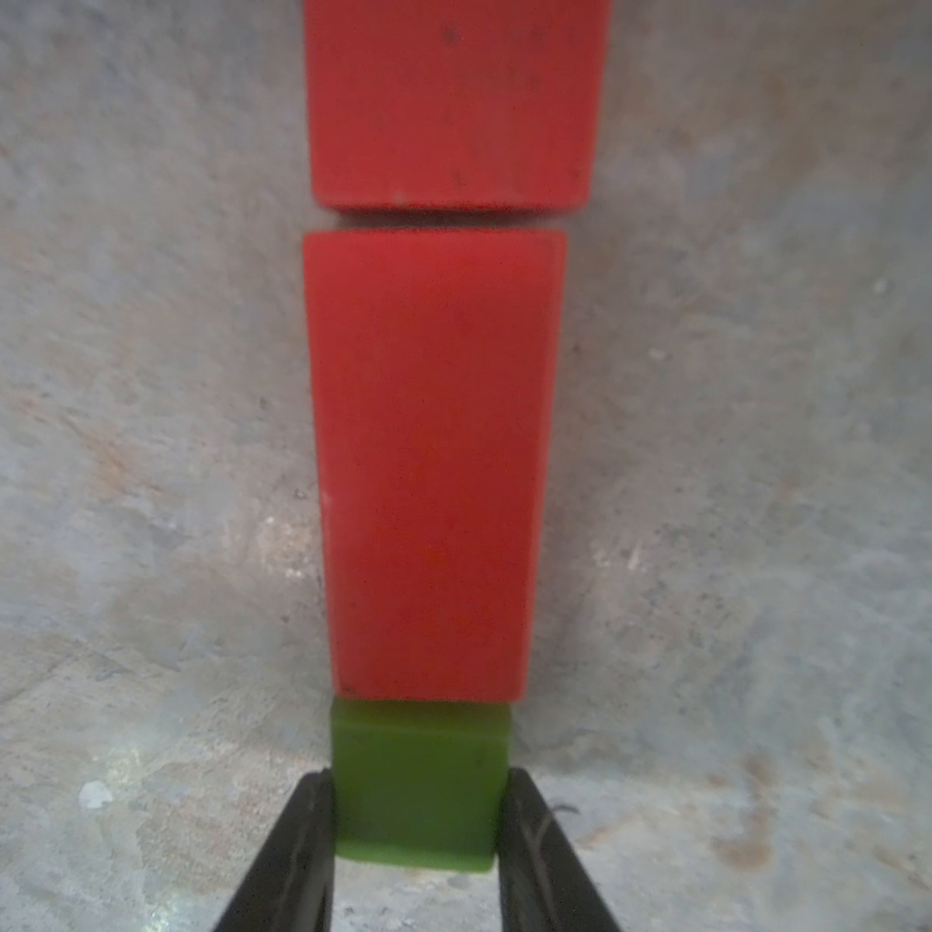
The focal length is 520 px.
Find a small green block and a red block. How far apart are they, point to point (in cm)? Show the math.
Small green block: at (416, 755), depth ≈ 8.6 cm
Red block: at (437, 522), depth ≈ 6.8 cm
Gap in the image plane ≈ 3.7 cm
Depth gap = 8.6 − 6.8 = 1.8 cm
Distance = √(gap in the image plane² + depth gap²) = √(3.7² + 1.8²) = 4.1 cm
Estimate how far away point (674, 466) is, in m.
0.081
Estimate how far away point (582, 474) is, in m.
0.082
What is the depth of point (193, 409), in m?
0.083
